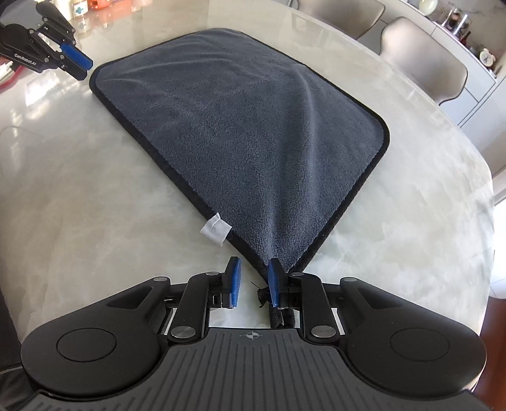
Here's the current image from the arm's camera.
[request] Planning a pinch grasp on the white tag located at (x=216, y=232): how wide is it?
[reply] About 2.0 cm
[request] What's the depth to the white tag located at (x=216, y=232)?
[reply] About 19.2 cm
